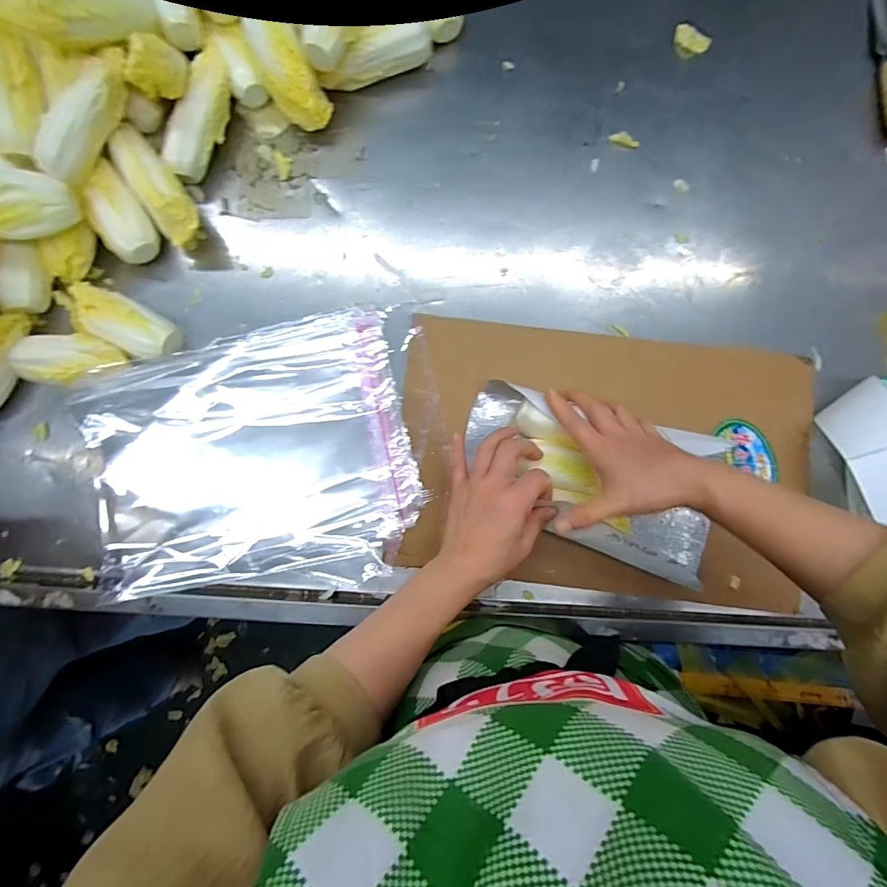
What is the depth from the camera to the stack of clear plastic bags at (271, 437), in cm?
46.3
